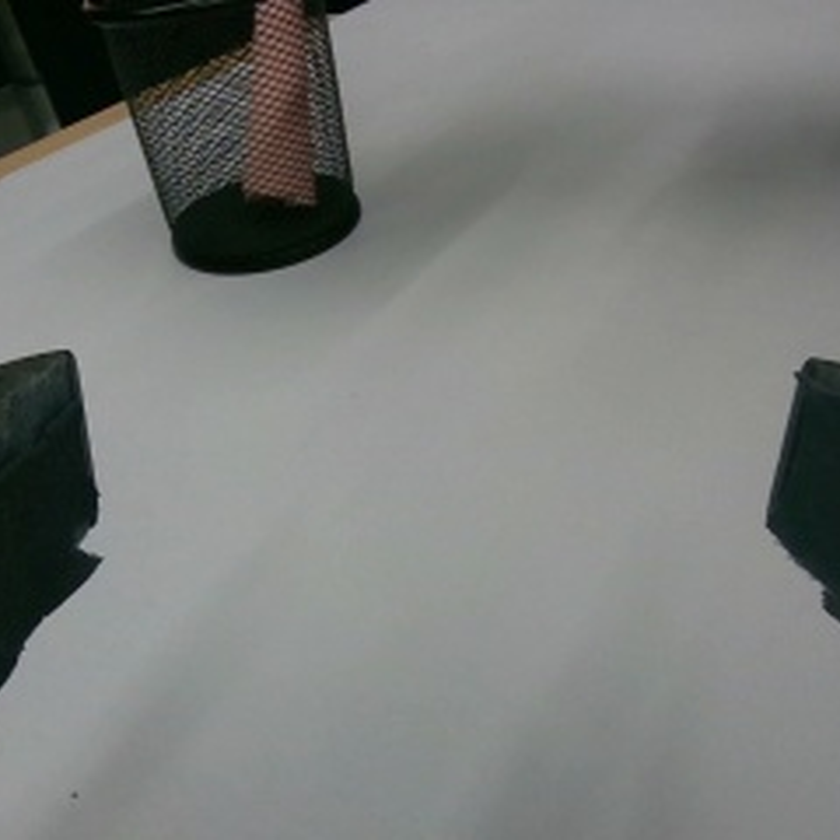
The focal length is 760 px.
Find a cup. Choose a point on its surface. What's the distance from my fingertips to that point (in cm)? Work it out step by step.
Where the fingertips would meet: pixel (445, 433), depth ≈ 11.2 cm
Cup: pixel (243, 134), depth ≈ 27.8 cm
Ahead = object depth - fingertip depth = 27.8 - 11.2 = 16.6 cm
Right of the fingertips ≈ -5.9 cm
Down from the fingertips ≈ -10.7 cm
Distance = sqrt(ahead^2 + right^2 + down^2) = sqrt(16.6^2 + (-5.9)^2 + (-10.7)^2) = 20.6 cm
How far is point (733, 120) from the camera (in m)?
0.36
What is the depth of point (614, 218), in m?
0.30
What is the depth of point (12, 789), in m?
0.15
